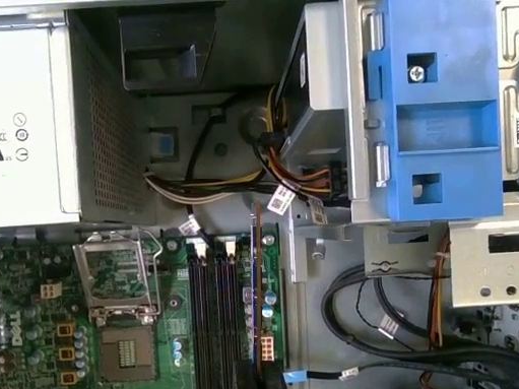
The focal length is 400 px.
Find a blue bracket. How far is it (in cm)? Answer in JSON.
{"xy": [434, 88], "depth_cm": 14.3}
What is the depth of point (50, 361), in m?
0.305
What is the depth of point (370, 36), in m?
0.150
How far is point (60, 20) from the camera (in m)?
0.153
